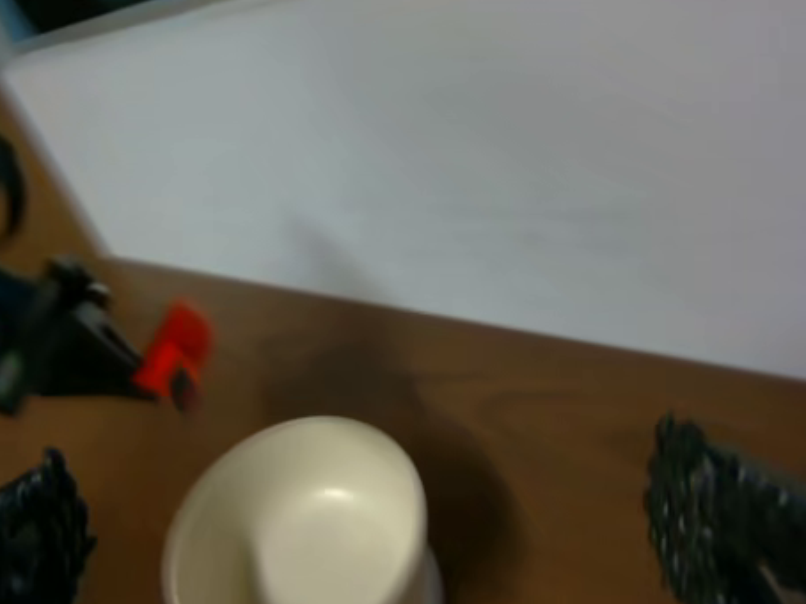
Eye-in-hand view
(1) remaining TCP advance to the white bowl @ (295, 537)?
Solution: 23.7 centimetres
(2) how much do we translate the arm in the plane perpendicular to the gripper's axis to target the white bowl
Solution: 4.0 centimetres to the left / 27.3 centimetres down
